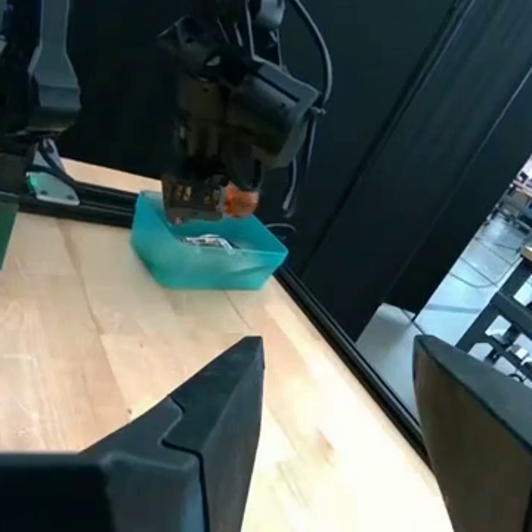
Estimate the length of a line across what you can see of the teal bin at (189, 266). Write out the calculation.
Actual size ≈ 18.9 cm
Edges: (132, 233), (276, 267)
Size in the image = √((276 − 132)² + (267 − 233)²) = 148 px
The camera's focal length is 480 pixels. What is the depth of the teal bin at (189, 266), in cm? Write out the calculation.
Depth = focal length × actual size ÷ size in the image = 480 × 18.9 ÷ 148 = 61.3 cm
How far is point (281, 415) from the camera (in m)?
0.471
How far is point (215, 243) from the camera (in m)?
0.661
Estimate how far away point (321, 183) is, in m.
1.571
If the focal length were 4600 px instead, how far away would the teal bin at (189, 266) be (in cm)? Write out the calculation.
Depth = focal length × actual size ÷ size in the image = 4600 × 18.9 ÷ 148 = 587.4 cm
